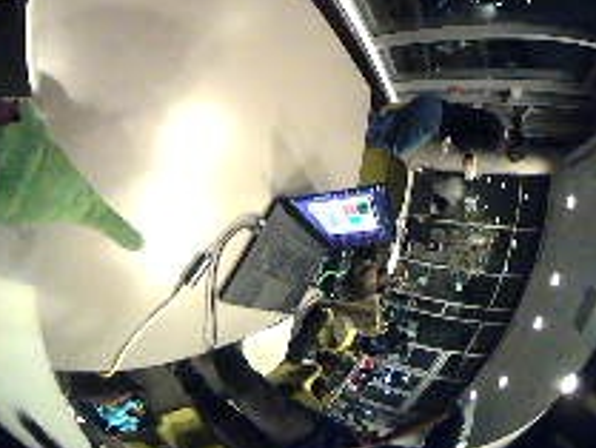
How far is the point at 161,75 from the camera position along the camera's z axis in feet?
0.670

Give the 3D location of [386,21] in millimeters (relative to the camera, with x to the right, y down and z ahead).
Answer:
(1234, -2287, 1743)

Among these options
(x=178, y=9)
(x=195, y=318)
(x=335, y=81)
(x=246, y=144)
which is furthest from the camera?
(x=335, y=81)

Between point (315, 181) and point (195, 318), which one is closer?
point (195, 318)

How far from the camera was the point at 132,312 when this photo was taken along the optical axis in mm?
299

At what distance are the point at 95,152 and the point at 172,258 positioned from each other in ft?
0.671

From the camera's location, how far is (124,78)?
168 mm

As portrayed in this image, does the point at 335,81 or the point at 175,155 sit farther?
the point at 335,81

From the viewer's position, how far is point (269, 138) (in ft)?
1.377

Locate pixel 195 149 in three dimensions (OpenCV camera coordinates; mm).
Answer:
(-160, -107, 296)

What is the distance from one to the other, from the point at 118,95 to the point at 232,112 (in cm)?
19.4

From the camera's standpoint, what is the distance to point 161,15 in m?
0.157

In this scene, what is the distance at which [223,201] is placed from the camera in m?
0.379

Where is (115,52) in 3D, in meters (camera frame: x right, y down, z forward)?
(-0.227, -0.188, 0.142)

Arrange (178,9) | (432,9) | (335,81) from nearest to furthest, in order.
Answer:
1. (178,9)
2. (335,81)
3. (432,9)

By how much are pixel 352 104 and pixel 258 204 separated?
0.546m

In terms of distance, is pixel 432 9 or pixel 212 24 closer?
pixel 212 24

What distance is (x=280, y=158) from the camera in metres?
0.470

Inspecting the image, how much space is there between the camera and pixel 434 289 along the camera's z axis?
5.574 meters

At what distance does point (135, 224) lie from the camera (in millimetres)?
261

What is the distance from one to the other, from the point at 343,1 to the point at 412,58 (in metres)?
2.091

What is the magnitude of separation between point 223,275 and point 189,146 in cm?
26.9

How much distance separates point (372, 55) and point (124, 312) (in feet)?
8.702
